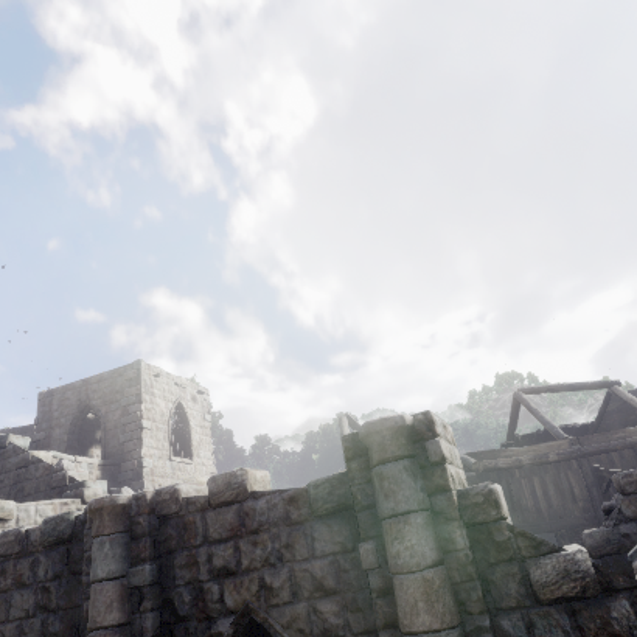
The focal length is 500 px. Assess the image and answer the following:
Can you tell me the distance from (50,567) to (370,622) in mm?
5644

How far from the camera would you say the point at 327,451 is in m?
64.5

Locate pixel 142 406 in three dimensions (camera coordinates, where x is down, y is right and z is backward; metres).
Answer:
(4.11, -8.00, -22.94)

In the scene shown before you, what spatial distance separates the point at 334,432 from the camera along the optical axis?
65.2 meters

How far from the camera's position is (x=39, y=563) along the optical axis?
28.1 feet

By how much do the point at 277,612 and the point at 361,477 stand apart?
7.03 feet

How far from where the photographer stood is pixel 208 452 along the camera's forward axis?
27.1 metres

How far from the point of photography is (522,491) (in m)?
19.4

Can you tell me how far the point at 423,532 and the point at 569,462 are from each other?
16.9 metres

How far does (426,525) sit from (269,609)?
8.42 ft

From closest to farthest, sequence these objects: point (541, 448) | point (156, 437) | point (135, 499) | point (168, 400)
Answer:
point (135, 499), point (541, 448), point (156, 437), point (168, 400)

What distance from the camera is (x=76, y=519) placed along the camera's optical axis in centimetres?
855

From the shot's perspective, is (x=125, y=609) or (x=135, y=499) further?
(x=135, y=499)

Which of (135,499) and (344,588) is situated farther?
(135,499)

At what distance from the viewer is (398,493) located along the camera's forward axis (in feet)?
19.6

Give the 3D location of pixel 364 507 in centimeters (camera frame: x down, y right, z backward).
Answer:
(246, 60, -635)

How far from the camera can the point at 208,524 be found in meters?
7.48

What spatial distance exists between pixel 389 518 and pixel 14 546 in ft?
22.9

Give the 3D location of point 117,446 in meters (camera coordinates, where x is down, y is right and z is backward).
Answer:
(5.85, -8.97, -22.57)

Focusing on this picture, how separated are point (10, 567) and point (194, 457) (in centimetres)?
1706

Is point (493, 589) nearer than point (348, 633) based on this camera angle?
Yes

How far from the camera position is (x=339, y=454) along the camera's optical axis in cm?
6406

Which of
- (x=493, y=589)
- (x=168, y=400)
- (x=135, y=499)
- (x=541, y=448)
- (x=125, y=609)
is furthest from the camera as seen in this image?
(x=168, y=400)
